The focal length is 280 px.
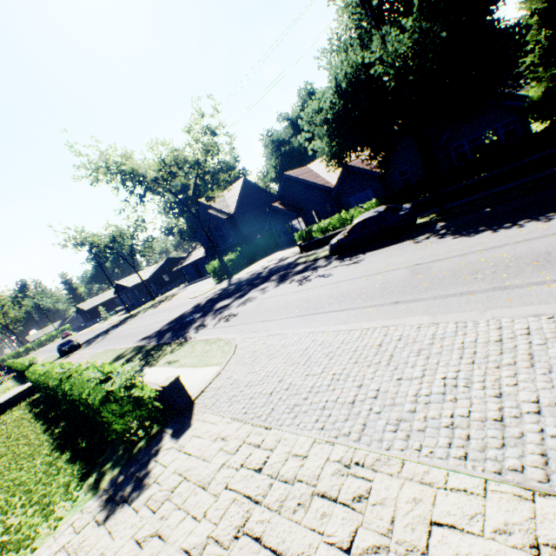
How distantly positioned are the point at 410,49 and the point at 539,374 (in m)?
13.7

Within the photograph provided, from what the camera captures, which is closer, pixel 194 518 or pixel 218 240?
pixel 194 518

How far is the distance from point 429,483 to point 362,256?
37.5 ft

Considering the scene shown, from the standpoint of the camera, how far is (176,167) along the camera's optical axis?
98.1ft

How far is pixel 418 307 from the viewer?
696 centimetres

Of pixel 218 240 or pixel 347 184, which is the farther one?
pixel 218 240

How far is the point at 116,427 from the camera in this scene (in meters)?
6.84

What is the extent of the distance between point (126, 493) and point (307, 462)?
401cm

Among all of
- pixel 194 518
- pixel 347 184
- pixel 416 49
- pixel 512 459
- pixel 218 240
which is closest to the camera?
pixel 512 459

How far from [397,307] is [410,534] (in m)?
5.23

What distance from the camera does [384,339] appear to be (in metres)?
6.29

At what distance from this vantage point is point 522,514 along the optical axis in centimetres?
267

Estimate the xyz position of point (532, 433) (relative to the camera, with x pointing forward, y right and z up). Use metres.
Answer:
(3.23, 2.96, -1.81)

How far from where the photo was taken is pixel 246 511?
4.02 m

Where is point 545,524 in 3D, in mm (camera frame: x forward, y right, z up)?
(2539, 2440, -2249)

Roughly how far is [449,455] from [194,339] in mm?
12027

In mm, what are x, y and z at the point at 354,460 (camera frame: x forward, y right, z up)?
(3977, 1087, -2616)

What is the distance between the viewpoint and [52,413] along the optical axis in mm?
13234

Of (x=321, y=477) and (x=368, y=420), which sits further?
(x=368, y=420)

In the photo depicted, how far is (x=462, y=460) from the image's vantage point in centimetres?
333

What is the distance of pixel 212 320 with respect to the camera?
53.0 feet

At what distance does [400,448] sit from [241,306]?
12833mm

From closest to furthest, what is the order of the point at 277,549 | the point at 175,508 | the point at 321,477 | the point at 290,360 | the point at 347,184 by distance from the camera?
the point at 277,549, the point at 321,477, the point at 175,508, the point at 290,360, the point at 347,184
